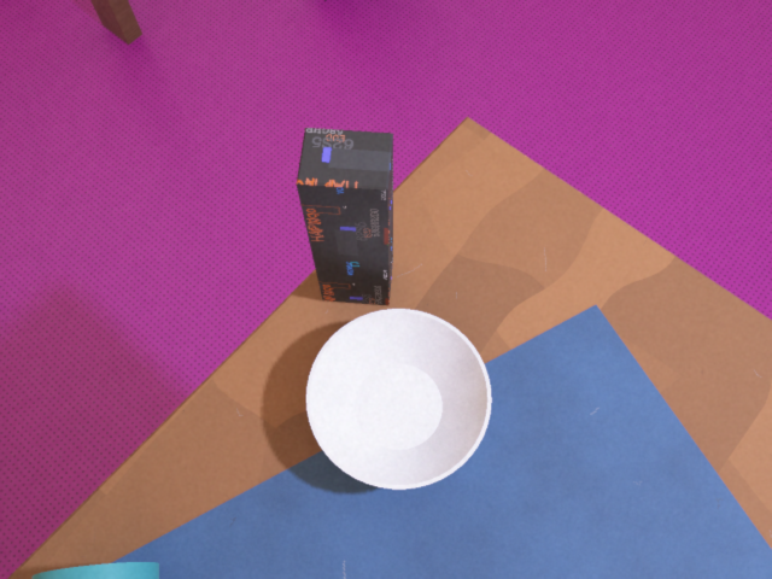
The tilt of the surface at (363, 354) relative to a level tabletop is 45°.
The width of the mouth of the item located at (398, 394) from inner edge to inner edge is 84 mm.
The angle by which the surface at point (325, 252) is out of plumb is 0°.
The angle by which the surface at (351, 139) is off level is 0°.
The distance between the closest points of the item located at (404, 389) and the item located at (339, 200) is 14 mm.
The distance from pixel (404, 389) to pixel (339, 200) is 114 mm.
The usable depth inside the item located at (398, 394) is 21 mm.
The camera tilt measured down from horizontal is 66°.
